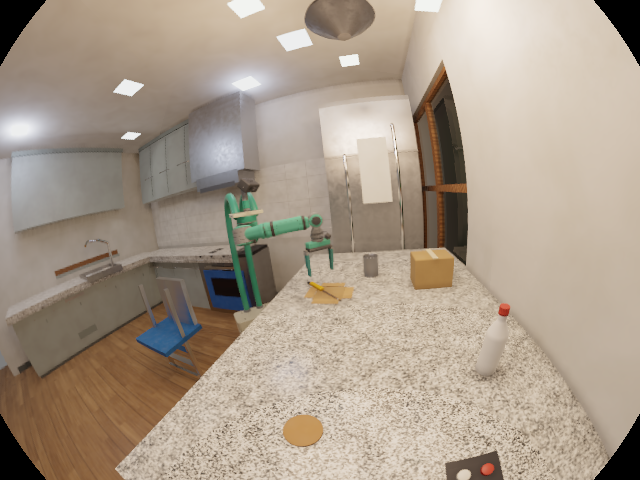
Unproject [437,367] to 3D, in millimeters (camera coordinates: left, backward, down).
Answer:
(-365, -533, 396)

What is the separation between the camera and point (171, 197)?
11.362 ft

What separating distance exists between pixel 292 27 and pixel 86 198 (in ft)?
12.26

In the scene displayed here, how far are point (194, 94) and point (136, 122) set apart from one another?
1094 millimetres

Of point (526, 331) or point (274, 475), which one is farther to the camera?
point (526, 331)

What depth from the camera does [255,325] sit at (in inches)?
36.15

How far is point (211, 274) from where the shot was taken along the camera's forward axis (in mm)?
2627

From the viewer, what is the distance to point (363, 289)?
46.58 inches

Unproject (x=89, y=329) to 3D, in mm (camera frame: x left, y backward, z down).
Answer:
(3268, -1665, 1269)

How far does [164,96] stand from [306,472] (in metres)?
3.23

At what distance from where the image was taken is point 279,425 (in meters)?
0.41

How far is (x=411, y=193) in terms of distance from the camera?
190.7cm

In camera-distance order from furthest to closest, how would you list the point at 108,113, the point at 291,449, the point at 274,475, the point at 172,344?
the point at 108,113, the point at 172,344, the point at 291,449, the point at 274,475

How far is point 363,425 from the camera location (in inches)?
15.50

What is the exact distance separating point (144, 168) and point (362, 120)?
3826 millimetres

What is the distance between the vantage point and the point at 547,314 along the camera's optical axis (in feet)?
1.36

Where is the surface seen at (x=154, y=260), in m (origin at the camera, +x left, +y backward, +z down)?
(2.719, -2.881, 0.337)

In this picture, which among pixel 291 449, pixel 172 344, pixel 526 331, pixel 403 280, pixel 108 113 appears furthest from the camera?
pixel 108 113

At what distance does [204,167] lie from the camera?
98.86 inches

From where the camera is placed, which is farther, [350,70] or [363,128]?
[350,70]

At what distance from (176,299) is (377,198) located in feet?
6.64

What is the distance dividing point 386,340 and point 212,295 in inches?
104.86

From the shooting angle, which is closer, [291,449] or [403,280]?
[291,449]
